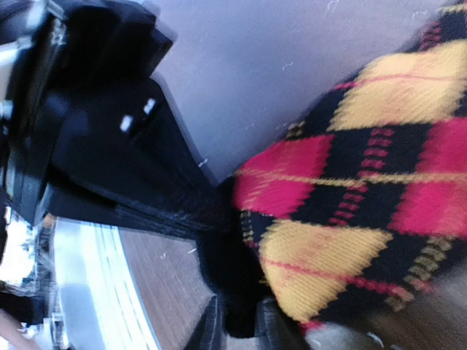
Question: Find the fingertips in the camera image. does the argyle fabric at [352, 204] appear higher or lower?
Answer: higher

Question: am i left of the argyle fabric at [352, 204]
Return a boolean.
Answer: true

